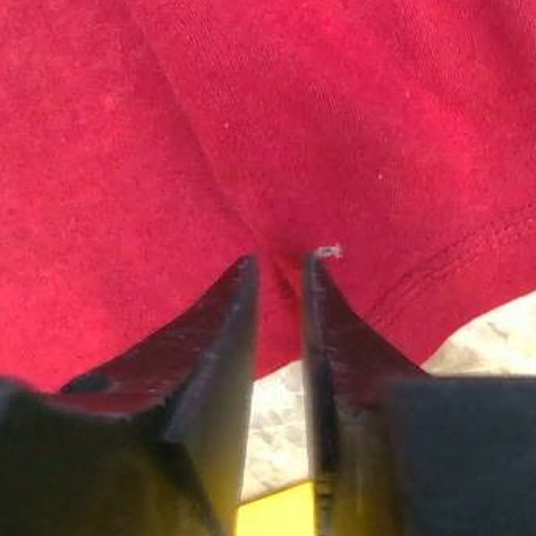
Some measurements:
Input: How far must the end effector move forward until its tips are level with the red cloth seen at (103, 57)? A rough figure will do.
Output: about 3 centimeters
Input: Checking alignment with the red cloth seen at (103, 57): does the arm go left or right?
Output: left
